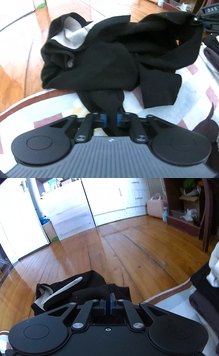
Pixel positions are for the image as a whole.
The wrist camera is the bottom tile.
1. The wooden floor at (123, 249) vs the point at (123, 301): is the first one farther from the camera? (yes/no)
Yes.
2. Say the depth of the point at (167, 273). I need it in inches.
13.3 in.
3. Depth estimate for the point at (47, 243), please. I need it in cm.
101.5 cm.
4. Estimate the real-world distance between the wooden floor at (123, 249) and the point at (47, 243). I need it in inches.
38.5 in.
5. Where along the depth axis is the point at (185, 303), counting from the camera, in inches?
9.1 in.
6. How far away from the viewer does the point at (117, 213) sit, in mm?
1009 mm.
